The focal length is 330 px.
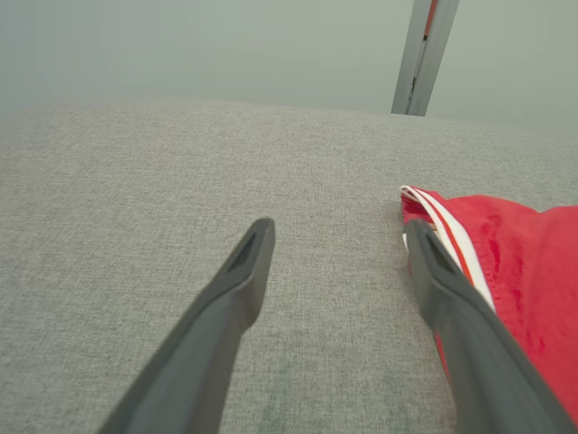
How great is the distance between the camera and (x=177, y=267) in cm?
19.3

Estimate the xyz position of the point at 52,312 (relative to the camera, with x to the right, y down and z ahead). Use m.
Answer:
(-0.117, 0.047, 0.173)

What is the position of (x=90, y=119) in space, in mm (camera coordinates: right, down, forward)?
(-191, -94, 334)

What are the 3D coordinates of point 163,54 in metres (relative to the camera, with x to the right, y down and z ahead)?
(-0.229, -0.299, 0.622)

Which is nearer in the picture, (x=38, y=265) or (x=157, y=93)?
(x=38, y=265)

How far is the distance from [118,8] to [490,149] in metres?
0.630

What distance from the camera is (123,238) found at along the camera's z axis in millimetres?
209

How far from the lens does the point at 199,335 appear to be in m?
0.070

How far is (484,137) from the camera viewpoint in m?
0.320

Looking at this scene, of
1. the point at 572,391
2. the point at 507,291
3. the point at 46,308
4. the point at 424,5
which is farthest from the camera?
the point at 424,5

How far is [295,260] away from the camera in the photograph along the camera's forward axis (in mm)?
196

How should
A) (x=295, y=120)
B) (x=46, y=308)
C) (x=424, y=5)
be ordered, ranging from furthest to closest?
(x=424, y=5) > (x=295, y=120) > (x=46, y=308)

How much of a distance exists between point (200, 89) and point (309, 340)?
2.022 feet

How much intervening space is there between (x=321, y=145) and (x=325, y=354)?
19.3cm

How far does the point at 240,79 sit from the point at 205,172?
0.447 meters

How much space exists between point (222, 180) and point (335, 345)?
0.149 metres

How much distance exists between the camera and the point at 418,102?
64.0 cm

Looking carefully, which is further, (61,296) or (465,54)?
(465,54)

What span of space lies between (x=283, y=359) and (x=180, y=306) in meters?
0.060

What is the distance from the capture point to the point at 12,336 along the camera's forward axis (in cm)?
16.5

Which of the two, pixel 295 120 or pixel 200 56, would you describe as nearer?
pixel 295 120

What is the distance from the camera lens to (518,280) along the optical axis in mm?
154

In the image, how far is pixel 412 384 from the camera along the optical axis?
144 mm
